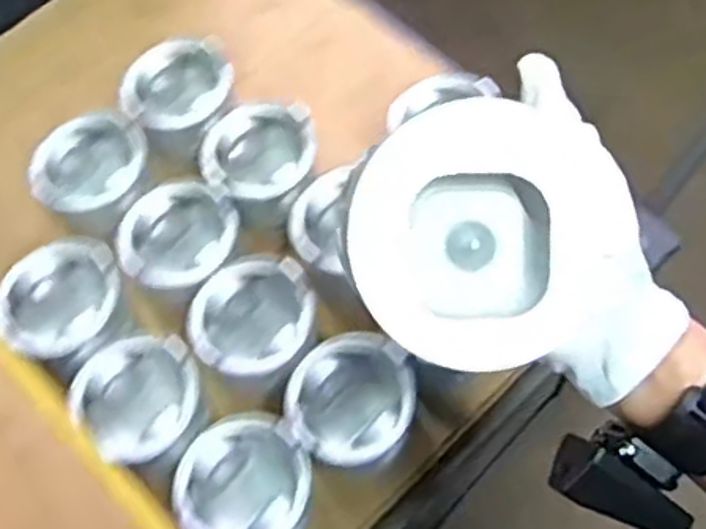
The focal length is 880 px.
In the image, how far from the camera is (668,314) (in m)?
0.412

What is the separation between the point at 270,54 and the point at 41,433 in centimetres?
53.7

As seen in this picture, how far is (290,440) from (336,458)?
41 mm

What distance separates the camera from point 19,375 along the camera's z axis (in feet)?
2.361

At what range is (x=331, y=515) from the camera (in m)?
0.745

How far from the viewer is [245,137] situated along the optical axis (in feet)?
2.780

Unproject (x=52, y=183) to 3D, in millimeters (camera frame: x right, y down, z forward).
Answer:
(-277, -75, 822)

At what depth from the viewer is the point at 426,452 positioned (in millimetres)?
781

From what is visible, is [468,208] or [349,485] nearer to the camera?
[468,208]

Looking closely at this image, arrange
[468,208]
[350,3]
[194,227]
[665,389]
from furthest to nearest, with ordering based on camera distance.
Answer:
1. [350,3]
2. [194,227]
3. [665,389]
4. [468,208]

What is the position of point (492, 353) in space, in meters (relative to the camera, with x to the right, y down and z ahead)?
(0.057, 0.037, 0.361)

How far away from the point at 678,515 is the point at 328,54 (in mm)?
739

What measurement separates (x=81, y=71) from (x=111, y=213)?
0.256 meters

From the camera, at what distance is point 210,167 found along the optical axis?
806 millimetres

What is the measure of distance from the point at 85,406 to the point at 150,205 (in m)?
0.193

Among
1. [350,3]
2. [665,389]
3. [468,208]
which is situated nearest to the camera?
[468,208]

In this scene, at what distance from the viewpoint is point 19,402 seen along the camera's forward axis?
27.77 inches

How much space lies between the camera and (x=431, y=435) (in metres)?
0.780

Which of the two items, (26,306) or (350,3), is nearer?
(26,306)

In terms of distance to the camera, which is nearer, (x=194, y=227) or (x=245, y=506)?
(x=245, y=506)

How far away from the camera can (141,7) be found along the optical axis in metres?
1.011

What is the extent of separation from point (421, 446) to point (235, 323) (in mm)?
196

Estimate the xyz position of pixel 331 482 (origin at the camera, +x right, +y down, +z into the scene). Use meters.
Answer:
(-0.018, 0.185, 0.751)
